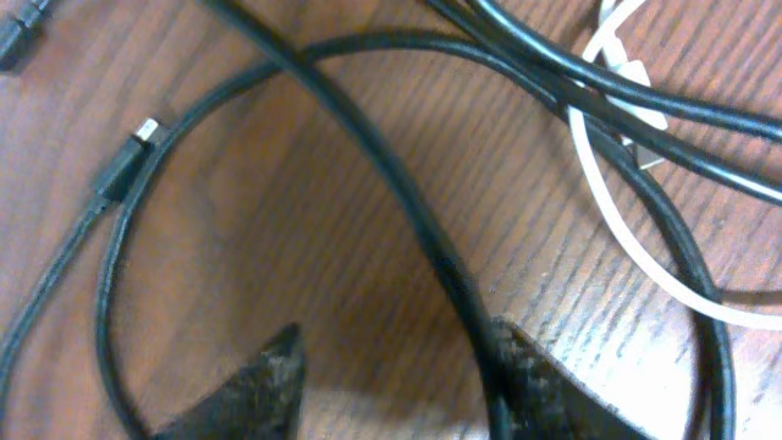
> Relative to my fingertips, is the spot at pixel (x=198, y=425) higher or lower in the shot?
lower
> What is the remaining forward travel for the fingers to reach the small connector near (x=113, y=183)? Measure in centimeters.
4.0 centimetres
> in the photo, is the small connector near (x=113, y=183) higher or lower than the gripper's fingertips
higher
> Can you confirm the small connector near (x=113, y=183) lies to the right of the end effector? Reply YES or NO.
NO
